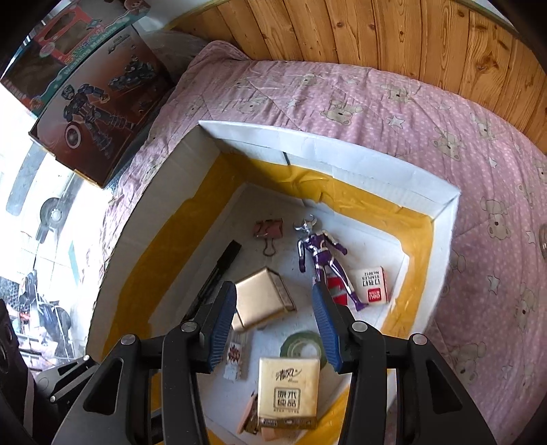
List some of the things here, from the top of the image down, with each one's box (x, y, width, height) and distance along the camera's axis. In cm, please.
- white cardboard box: [87, 121, 373, 323]; 10.9 cm
- purple action figure: [293, 215, 75, 96]; 20.1 cm
- gold box: [232, 267, 64, 65]; 17.2 cm
- green tape roll: [280, 331, 47, 38]; 18.8 cm
- gold box: [258, 358, 62, 71]; 14.1 cm

